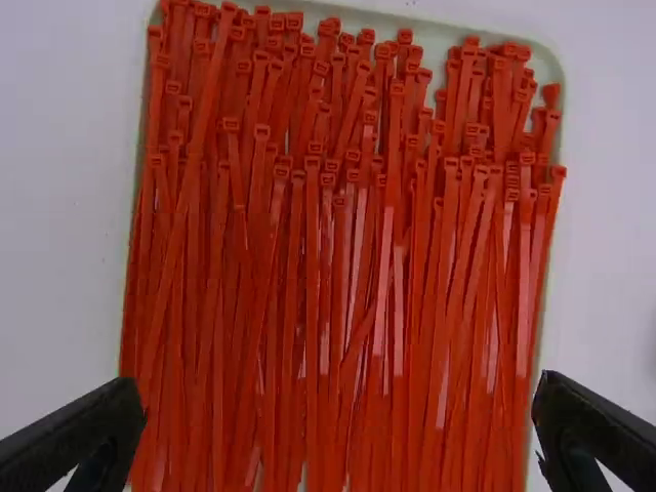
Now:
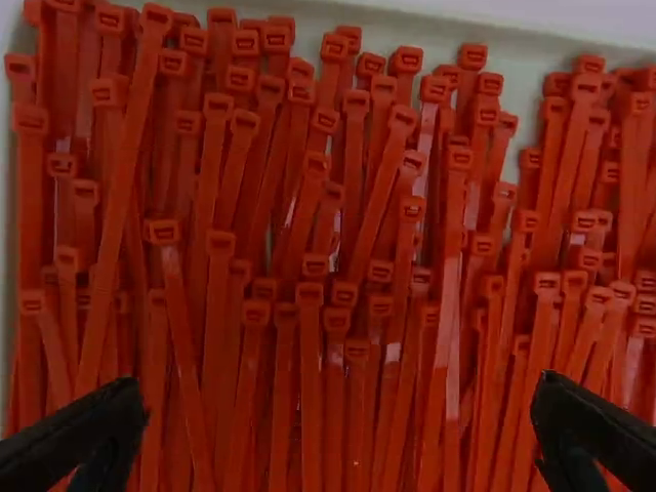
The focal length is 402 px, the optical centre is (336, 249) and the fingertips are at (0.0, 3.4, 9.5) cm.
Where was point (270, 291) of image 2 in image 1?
[289, 162]
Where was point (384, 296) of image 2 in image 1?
[355, 169]
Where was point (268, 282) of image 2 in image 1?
[287, 157]
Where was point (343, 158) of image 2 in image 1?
[331, 90]
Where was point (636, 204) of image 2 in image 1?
[503, 122]
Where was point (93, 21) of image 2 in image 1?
[193, 10]
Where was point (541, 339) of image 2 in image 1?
[449, 199]
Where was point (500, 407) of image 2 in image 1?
[428, 242]
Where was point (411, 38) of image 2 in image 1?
[370, 26]
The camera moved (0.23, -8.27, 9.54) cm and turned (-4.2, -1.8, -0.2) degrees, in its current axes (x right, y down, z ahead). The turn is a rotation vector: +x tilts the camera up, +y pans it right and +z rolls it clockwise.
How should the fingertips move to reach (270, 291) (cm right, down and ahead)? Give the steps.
Match in image 1: (289, 162)
Lens distortion: small
Corrected for the turn = (289, 162) rotated by (4.2, 1.8, 0.2) degrees = (301, 131)
Parallax in y = 131 - 291 = -160 px
Pixels from centre = 131 - 249 = -118 px
Depth = (focal length * move down - pixels from centre * move ahead) / parallax = (402 * (-8.27) - (-118) * 9.54) / (-160) = (-3324.54 - (-1125.72)) / (-160) = -2198.82 / (-160) = 13.7 cm
Right of the camera = (x - centre x) * depth / focal length = (270 - 336) * 13.7 / 402 = -2.2 cm
Down from the camera = (y - centre y) * depth / focal length = (291 - 249) * 13.7 / 402 = 1.4 cm
From the fingertips = (right, down, depth) - fingertips = (-2.2, 1.4, 13.7) - (0.0, 3.4, 9.5) = (-2.2, -2.0, 4.2) cm
Between the fingers? no
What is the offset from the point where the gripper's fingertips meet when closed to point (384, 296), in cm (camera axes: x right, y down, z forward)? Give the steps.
Match in image 1: (355, 169)
Lens distortion: small
Corrected for the turn = (355, 169) rotated by (4.2, 1.8, 0.2) degrees = (368, 138)
Parallax in y = 138 - 296 = -158 px
Pixels from centre = 138 - 249 = -111 px
Depth = (focal length * move down - pixels from centre * move ahead) / parallax = (402 * (-8.27) - (-111) * 9.54) / (-158) = (-3324.54 - (-1058.94)) / (-158) = -2265.6 / (-158) = 14.3 cm
Right of the camera = (x - centre x) * depth / focal length = (384 - 336) * 14.3 / 402 = 1.7 cm
Down from the camera = (y - centre y) * depth / focal length = (296 - 249) * 14.3 / 402 = 1.7 cm
From the fingertips = (right, down, depth) - fingertips = (1.7, 1.7, 14.3) - (0.0, 3.4, 9.5) = (1.7, -1.7, 4.8) cm
Between the fingers? no
